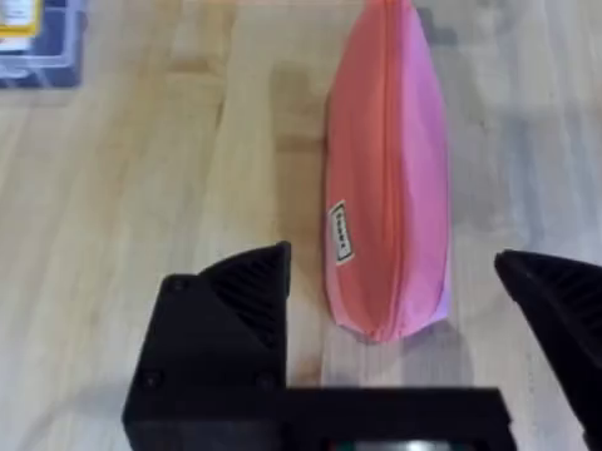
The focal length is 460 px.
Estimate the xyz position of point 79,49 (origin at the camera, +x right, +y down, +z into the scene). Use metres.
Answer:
(-0.168, -0.134, 0.345)

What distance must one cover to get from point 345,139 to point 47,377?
0.756ft

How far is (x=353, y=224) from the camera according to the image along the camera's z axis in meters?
0.252

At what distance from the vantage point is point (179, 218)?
12.46 inches

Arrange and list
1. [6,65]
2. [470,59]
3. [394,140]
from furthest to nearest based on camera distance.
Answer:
[470,59] → [6,65] → [394,140]

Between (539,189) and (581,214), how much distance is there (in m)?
0.036

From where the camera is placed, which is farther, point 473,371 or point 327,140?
point 327,140

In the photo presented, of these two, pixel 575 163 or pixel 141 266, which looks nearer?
pixel 141 266

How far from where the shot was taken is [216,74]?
1.203 feet

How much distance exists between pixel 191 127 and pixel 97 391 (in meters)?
0.193

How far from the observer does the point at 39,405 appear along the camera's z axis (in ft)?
0.868

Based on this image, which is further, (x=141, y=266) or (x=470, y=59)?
(x=470, y=59)

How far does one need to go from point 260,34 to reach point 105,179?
178 mm

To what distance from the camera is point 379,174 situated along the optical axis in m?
0.239

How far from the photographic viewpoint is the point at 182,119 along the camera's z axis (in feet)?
1.137

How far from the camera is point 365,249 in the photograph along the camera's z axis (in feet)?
0.787

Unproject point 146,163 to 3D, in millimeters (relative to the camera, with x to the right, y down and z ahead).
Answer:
(-112, -45, 329)

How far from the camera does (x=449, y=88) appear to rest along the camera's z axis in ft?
1.277

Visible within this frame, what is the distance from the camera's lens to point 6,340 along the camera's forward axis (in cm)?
27.5

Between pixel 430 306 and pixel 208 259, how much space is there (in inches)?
5.77

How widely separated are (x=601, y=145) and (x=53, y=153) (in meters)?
0.430

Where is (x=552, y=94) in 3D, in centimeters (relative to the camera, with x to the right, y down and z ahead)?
(21.7, -11.3, 40.0)

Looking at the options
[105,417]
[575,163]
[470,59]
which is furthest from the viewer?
[470,59]
